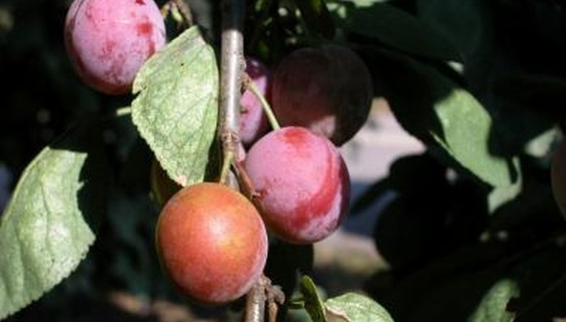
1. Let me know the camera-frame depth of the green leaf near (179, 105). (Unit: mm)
443 mm
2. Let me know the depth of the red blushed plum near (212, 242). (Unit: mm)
399 mm
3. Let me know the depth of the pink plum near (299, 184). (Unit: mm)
434 mm
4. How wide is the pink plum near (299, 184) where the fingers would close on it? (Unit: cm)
2.6 cm
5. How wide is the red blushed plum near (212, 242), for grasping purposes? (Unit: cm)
3.1 cm
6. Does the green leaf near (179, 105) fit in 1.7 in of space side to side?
yes
